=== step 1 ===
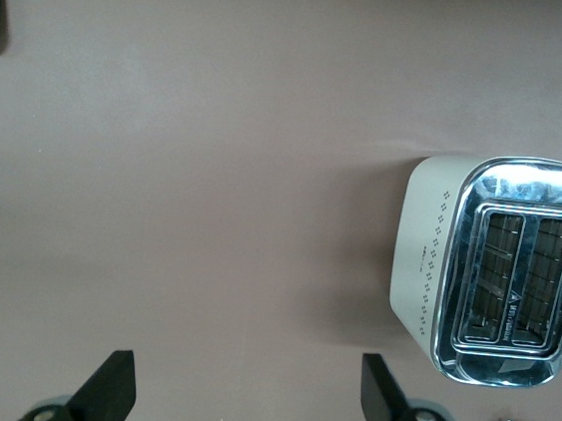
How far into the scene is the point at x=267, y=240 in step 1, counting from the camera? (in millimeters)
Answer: 566
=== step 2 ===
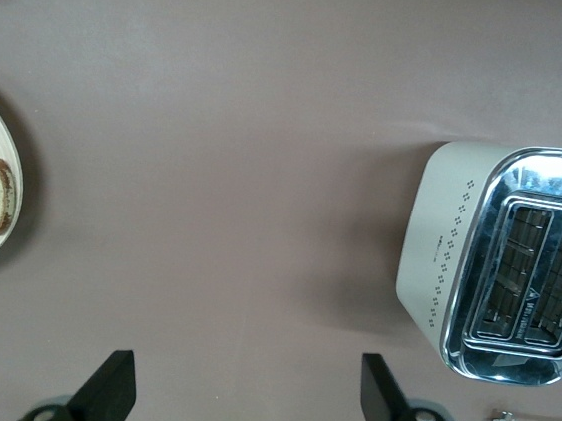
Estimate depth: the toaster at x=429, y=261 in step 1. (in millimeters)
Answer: 435
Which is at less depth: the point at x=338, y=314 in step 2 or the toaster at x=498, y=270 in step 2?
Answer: toaster at x=498, y=270 in step 2
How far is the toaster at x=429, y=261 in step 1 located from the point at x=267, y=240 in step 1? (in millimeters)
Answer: 229
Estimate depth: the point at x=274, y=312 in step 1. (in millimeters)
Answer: 583
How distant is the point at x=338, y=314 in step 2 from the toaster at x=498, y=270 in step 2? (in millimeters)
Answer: 239
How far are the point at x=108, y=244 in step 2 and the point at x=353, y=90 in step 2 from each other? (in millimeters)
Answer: 399
